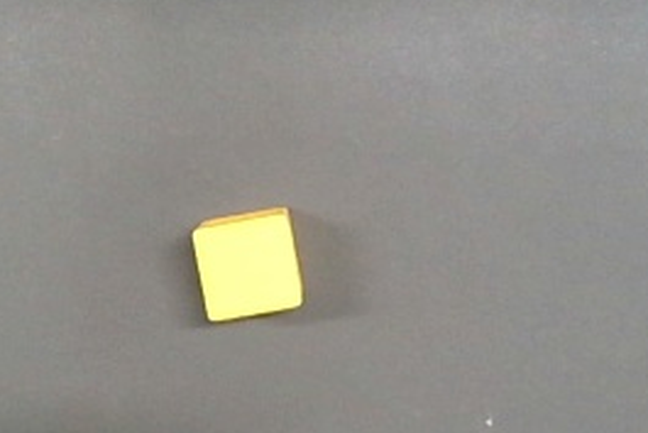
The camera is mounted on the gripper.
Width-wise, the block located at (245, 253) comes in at 0.05 m.
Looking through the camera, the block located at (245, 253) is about 0.49 m away.
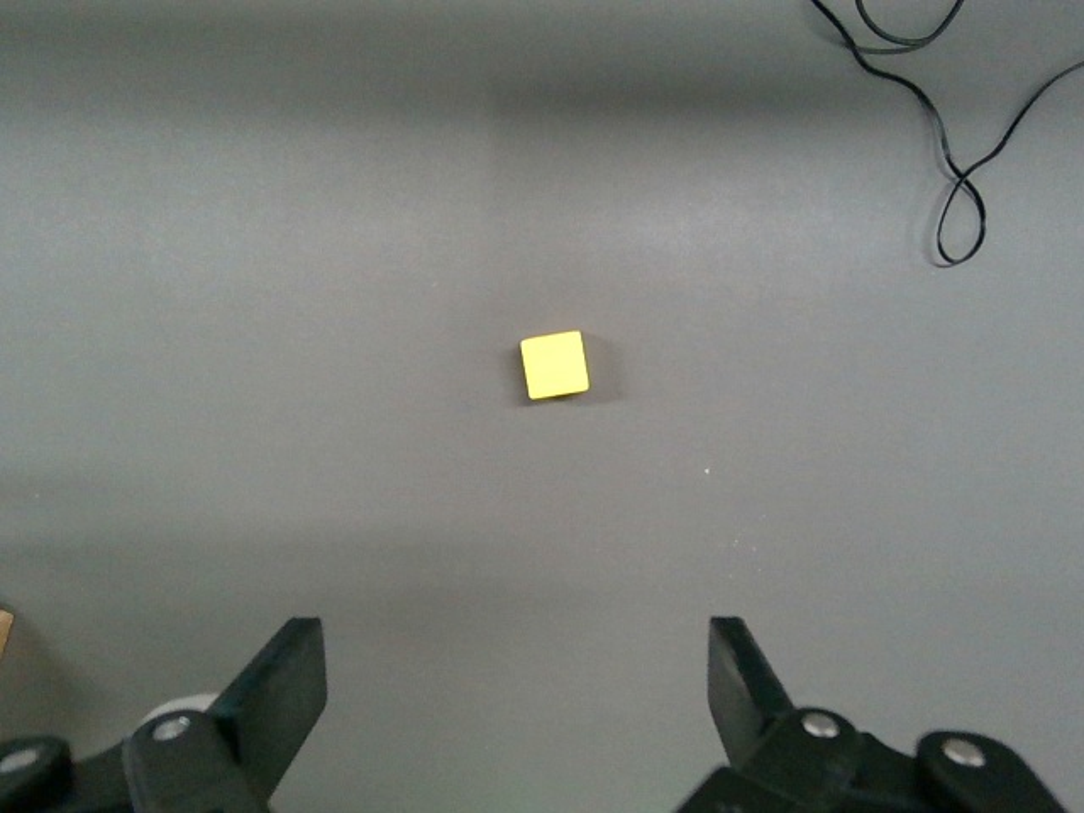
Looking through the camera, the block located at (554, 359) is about 0.54 m away.
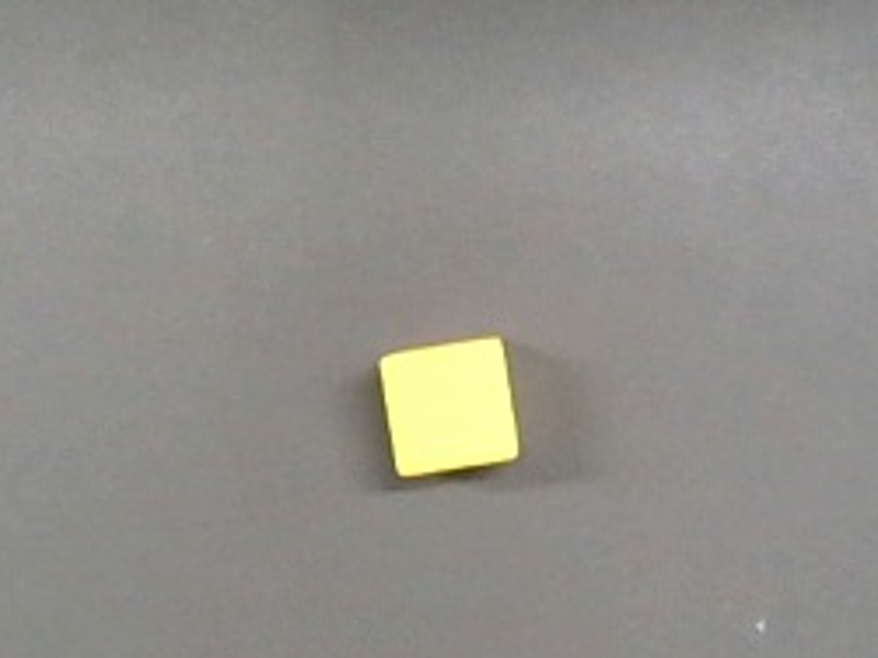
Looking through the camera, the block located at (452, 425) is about 0.55 m away.
